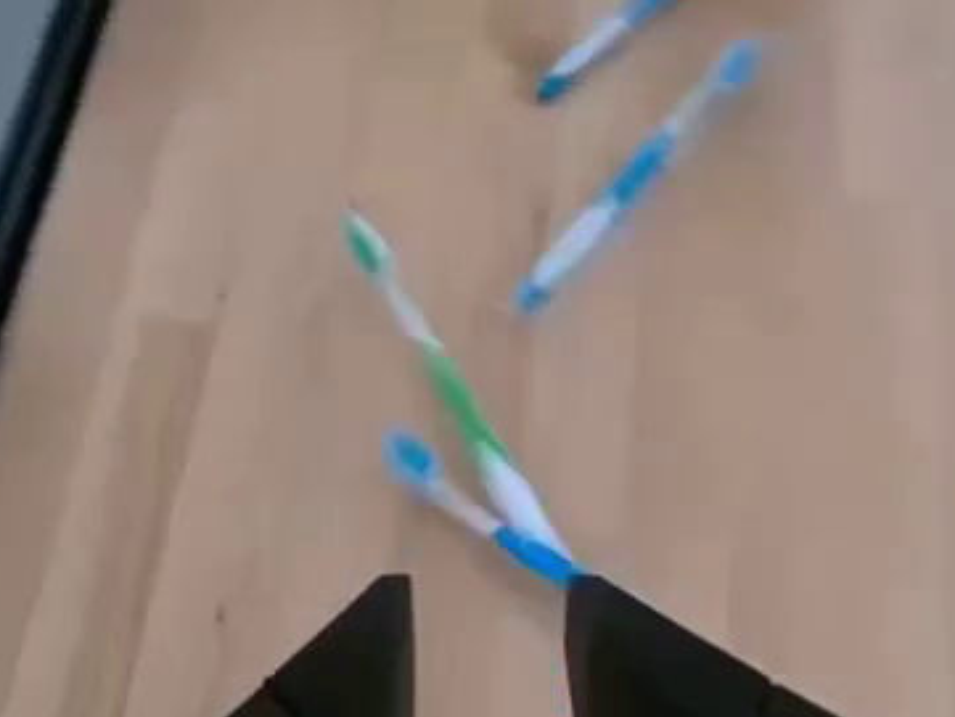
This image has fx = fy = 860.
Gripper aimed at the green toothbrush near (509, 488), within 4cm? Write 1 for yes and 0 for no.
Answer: 0
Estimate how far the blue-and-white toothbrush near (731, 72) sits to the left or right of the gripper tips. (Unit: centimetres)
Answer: 14.8cm to the right.
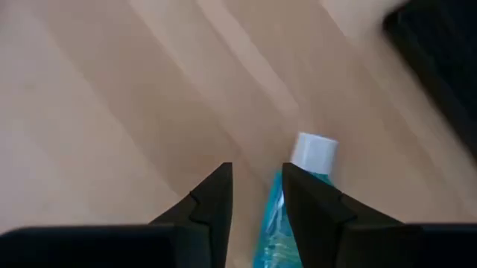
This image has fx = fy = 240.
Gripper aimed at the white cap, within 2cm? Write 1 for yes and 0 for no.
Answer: 0
